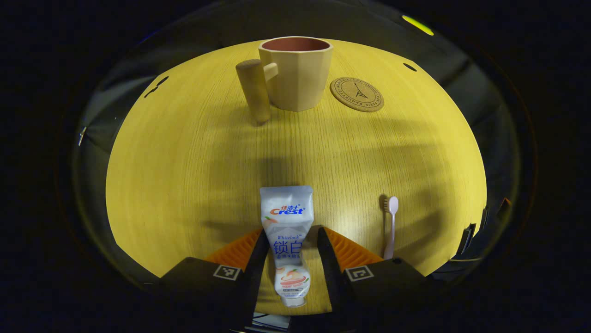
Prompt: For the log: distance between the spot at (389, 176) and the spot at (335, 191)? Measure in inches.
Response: approx. 2.9 inches

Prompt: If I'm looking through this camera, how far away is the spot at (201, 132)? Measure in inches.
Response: approx. 6.8 inches

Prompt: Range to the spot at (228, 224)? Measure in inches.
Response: approx. 5.6 inches

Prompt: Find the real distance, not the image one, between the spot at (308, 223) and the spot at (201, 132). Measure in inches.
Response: approx. 7.4 inches

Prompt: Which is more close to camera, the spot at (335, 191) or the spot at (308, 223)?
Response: the spot at (308, 223)

